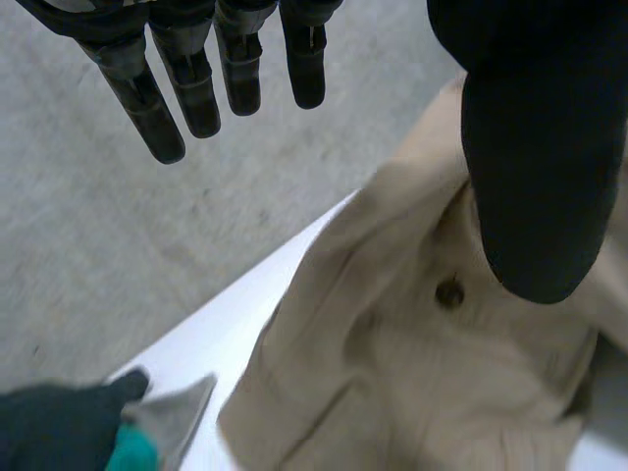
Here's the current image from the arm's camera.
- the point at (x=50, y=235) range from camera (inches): 22.3
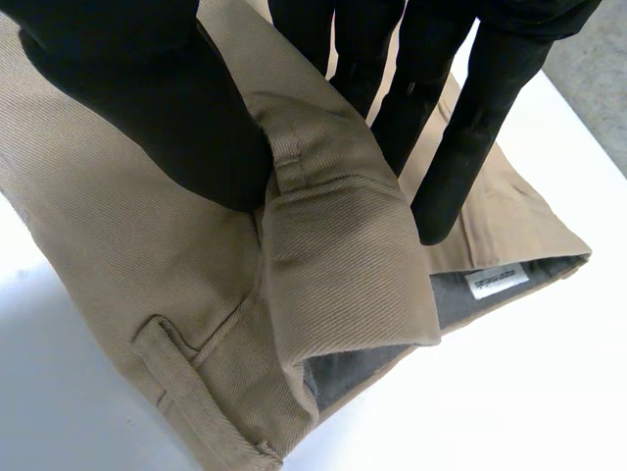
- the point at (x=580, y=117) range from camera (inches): 23.5
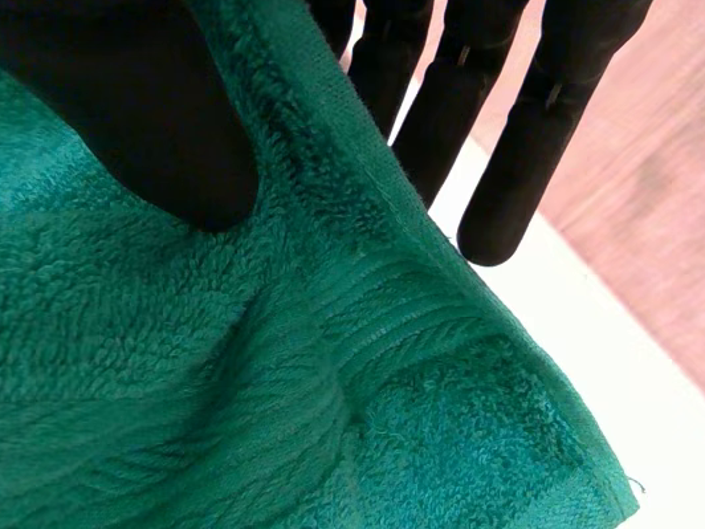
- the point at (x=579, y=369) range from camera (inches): 14.3
